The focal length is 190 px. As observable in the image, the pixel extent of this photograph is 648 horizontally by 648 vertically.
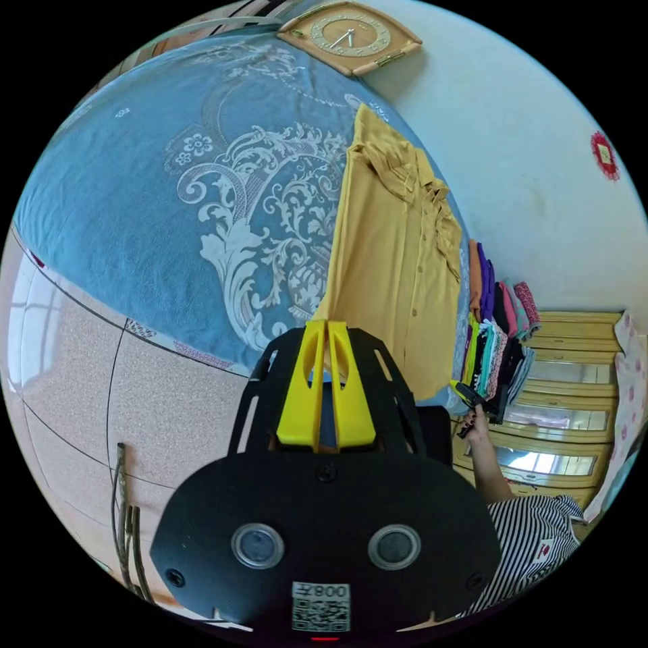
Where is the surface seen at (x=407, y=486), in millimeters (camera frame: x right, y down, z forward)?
(24, 46, 42)

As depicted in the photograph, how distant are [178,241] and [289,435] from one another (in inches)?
7.30

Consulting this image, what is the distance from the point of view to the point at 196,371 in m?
0.55

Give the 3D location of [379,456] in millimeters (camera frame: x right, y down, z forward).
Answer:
(17, 40, 50)

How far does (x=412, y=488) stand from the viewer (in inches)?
1.62

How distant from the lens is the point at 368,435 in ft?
0.20

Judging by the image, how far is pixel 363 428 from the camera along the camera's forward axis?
0.06 m

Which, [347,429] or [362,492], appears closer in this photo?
[362,492]

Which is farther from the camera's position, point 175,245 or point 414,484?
point 175,245

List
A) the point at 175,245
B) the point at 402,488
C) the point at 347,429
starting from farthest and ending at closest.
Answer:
the point at 175,245, the point at 347,429, the point at 402,488

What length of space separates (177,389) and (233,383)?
0.669 feet

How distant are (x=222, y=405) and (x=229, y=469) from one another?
69.7cm

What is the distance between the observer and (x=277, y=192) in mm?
180

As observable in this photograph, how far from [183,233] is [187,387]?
0.60 metres

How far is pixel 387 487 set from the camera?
0.04 metres

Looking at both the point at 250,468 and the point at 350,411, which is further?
the point at 350,411

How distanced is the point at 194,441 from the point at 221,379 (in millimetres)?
275

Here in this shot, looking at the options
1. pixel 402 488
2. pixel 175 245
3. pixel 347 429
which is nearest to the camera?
pixel 402 488

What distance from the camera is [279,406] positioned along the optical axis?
0.07 metres

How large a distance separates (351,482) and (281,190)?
0.26 m

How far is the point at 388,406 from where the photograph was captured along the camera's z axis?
7.1 cm

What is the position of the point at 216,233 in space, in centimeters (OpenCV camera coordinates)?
(-10.5, -9.2, 15.1)

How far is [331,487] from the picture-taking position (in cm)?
4.3
